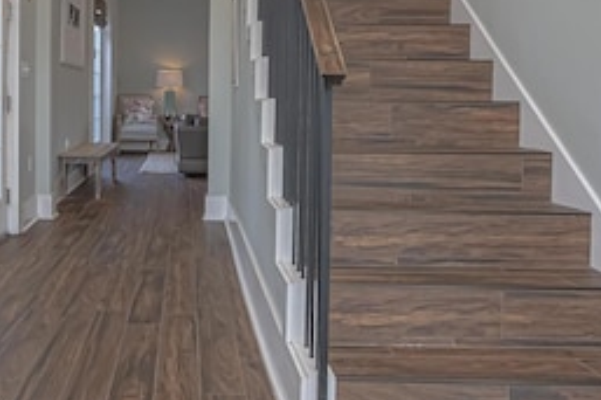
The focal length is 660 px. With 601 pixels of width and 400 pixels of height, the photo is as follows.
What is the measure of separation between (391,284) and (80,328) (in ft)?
4.12

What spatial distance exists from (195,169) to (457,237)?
5.36 m

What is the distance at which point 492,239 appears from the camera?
8.30ft

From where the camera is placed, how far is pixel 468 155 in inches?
110

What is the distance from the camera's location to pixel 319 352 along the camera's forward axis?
1872 mm

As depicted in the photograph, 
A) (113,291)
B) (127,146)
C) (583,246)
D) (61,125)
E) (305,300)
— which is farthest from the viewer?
(127,146)

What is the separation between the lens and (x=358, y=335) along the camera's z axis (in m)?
2.22

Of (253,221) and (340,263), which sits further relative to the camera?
(253,221)

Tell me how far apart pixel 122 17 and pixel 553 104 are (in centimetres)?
920

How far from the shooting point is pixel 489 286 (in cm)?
231

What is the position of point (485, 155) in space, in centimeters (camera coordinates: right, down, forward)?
(70, -19, 279)

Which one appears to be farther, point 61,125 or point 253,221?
point 61,125

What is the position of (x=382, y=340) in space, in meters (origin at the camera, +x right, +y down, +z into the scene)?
(0.23, 0.42, 2.24)

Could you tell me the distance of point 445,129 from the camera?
2.99 m

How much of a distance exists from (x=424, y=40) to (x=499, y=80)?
427 mm

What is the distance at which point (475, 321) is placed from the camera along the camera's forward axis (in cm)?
229

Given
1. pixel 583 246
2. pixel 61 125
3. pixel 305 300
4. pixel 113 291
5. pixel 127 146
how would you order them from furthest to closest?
pixel 127 146
pixel 61 125
pixel 113 291
pixel 583 246
pixel 305 300

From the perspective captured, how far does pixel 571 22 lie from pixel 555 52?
0.15 meters

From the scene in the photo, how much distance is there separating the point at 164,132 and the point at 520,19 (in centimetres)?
844

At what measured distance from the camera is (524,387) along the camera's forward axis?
204cm

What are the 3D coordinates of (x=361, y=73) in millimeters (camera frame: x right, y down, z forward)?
(262, -592, 3092)

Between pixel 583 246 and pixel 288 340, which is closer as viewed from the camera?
pixel 288 340

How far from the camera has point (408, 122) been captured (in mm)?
2950
